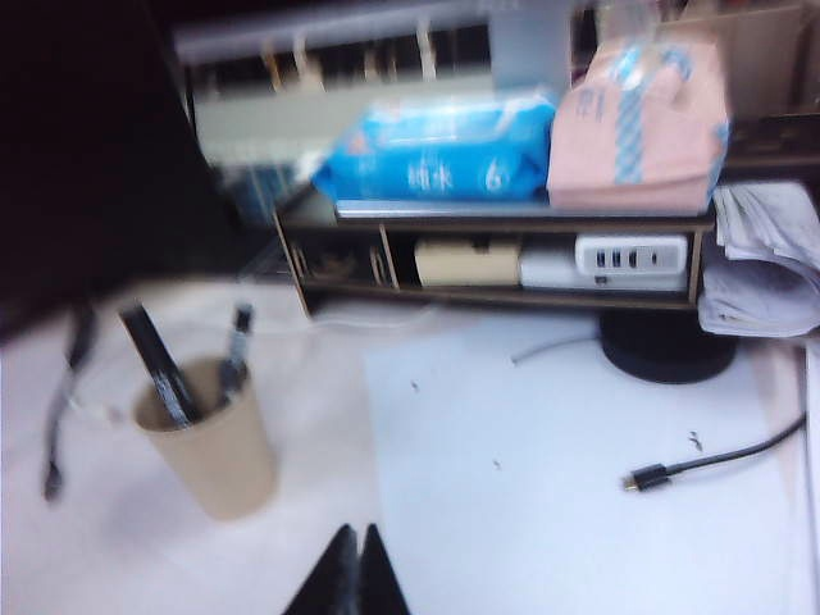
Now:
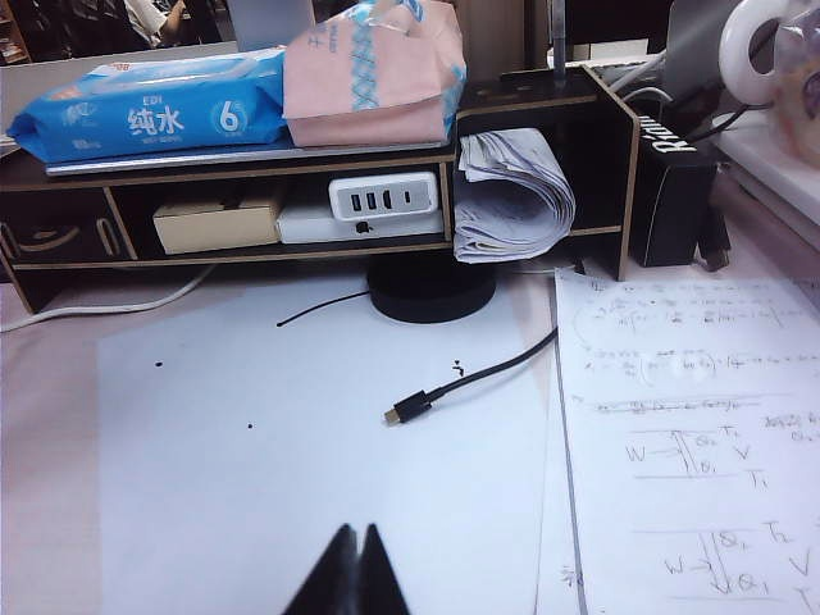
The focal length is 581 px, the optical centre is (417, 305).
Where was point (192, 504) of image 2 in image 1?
[452, 528]
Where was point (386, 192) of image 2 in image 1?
[633, 253]
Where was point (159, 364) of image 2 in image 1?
[414, 385]
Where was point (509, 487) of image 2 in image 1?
[746, 582]
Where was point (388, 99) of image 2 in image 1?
[653, 173]
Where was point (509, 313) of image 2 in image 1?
[751, 385]
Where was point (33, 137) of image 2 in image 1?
[327, 182]
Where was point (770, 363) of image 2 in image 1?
out of view
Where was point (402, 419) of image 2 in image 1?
[640, 488]
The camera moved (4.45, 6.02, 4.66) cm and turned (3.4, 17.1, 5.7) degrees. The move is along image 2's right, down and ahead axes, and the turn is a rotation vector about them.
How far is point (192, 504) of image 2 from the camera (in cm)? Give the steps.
In image 1: (452, 528)
Lens distortion: small
With the camera's turn undone = (452, 528) rotated by (-3.4, -17.1, -5.7) degrees = (300, 578)
Parallax in x = 300 − 192 = 108 px
Pixels from centre = 300 − 417 = -117 px
Depth = (focal length × move right − pixels from centre × move ahead) ÷ parallax = (581 × 4.45 − (-117) × 4.66) ÷ 108 = (2585.45 − (-545.22)) ÷ 108 = 3130.67 ÷ 108 = 29.0 cm
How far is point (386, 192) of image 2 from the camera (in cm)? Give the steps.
In image 1: (633, 253)
Lens distortion: small
With the camera's turn undone = (633, 253) rotated by (-3.4, -17.1, -5.7) degrees = (446, 278)
Parallax in y = 278 − 192 = 86 px
Pixels from centre = 278 − 305 = -27 px
Depth = (focal length × move down − pixels from centre × move ahead) ÷ parallax = (581 × 6.02 − (-27) × 4.66) ÷ 86 = (3497.62 − (-125.82)) ÷ 86 = 3623.44 ÷ 86 = 42.1 cm
